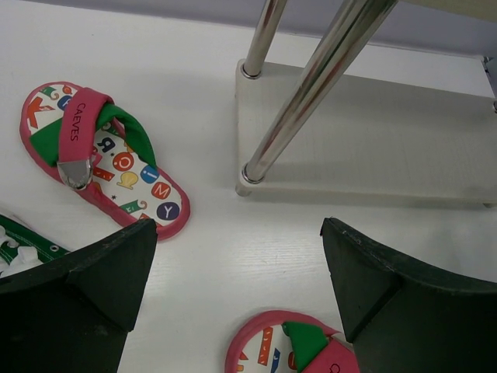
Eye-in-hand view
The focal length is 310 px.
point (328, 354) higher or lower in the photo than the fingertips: lower
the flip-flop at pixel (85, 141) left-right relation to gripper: left
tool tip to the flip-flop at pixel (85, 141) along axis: 6.7 inches
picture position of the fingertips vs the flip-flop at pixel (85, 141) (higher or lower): lower
